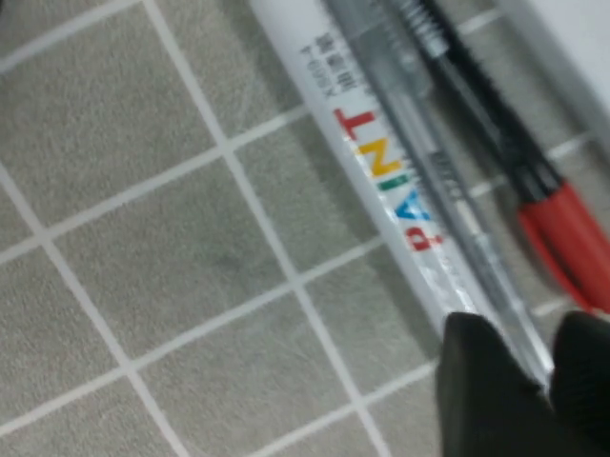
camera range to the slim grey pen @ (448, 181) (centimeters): 14.0
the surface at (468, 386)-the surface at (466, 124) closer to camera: surface at (468, 386)
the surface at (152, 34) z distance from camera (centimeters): 13.2
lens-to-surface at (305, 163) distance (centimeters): 14.2
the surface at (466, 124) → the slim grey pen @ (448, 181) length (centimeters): 1.5
